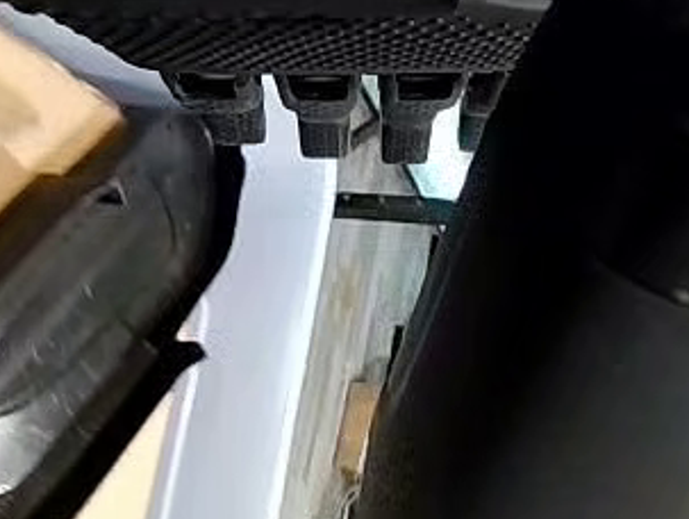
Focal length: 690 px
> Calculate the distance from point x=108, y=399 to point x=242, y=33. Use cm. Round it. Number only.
33
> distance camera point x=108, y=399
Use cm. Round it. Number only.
38
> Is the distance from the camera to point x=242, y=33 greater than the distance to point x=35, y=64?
no
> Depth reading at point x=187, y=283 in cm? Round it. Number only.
42
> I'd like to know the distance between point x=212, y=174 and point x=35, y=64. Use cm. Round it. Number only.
13
